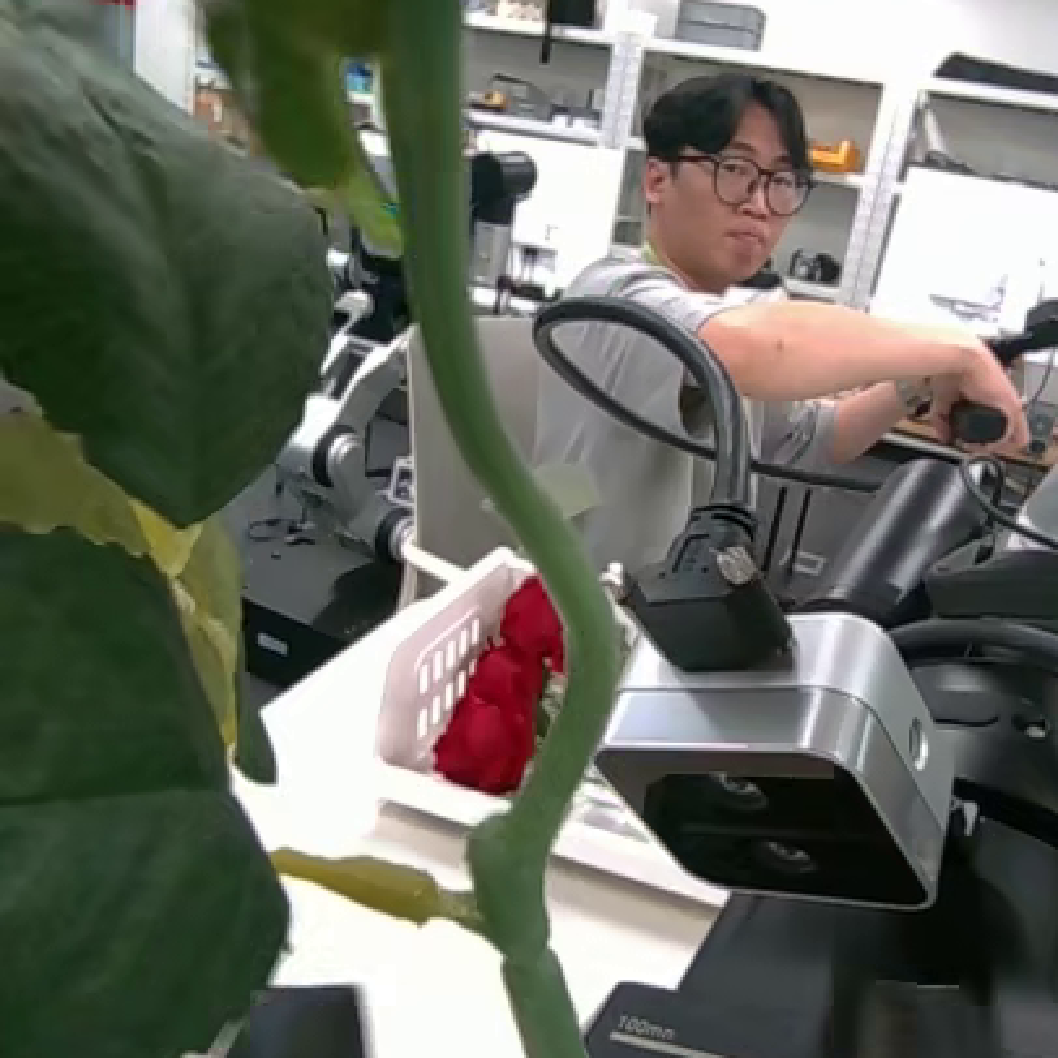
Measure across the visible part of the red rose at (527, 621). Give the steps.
Physical size ≈ 6.9 cm
Edge pixels: (514, 592), (548, 666)
Size in pixels = √((548 - 514)² + (666 - 592)²) = 81 px
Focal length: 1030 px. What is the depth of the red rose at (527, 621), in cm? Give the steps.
Distance from the camera = focal length × physical size / size in pixels = 1030 × 6.9 / 81 = 87.7 cm
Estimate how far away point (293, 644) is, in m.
2.268
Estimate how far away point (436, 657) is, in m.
0.818
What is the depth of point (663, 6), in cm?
532.8
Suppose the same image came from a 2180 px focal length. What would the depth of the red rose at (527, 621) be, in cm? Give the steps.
Distance from the camera = focal length × physical size / size in pixels = 2180 × 6.9 / 81 = 185.7 cm
